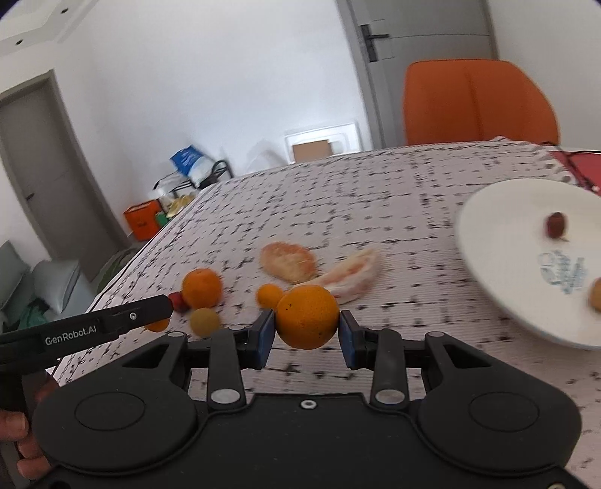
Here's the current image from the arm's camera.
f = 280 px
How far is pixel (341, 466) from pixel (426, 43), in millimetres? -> Roughly 1734 mm in a straight line.
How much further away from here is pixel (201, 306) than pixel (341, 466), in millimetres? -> 210 mm farther.
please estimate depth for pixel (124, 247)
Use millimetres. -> About 2366 mm from the camera.
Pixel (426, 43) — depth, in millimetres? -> The camera is 1146 mm from pixel (426, 43).
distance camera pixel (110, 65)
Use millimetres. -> It's about 1473 mm away.
